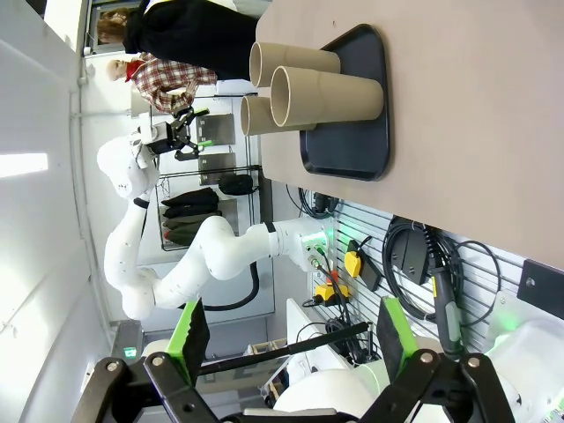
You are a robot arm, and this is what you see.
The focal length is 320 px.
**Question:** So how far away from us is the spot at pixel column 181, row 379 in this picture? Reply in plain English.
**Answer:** The estimated depth of the spot at pixel column 181, row 379 from the camera is 9.6cm.

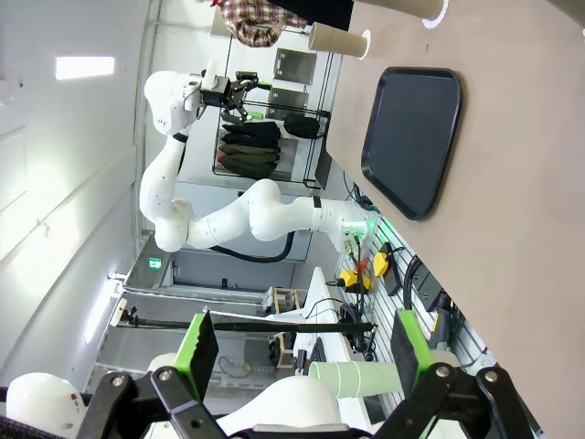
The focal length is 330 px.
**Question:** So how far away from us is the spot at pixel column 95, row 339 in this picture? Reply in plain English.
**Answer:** The estimated depth of the spot at pixel column 95, row 339 from the camera is 292.0cm.

